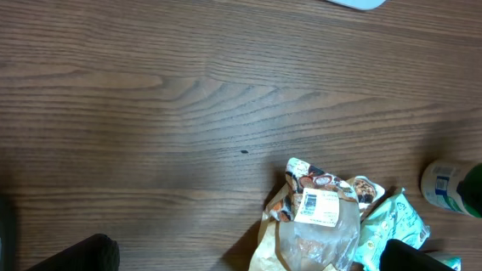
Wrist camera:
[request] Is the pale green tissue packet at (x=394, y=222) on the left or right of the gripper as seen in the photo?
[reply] Right, that's it.
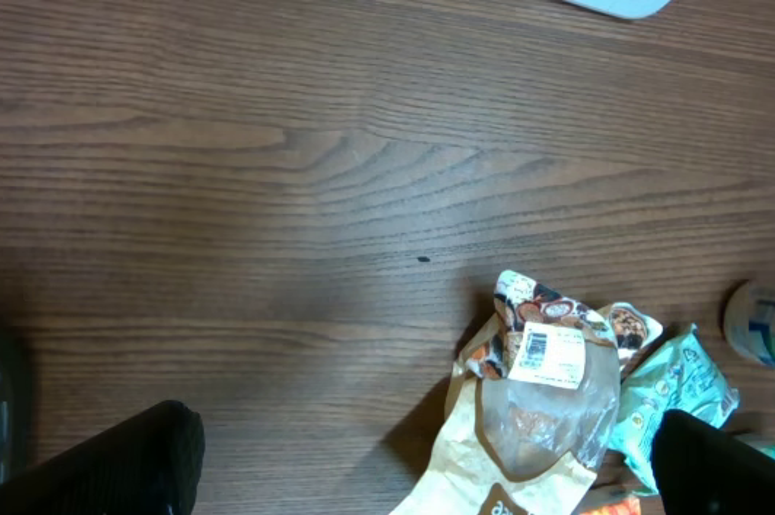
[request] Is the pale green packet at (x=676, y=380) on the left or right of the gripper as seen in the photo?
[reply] Right, that's it.
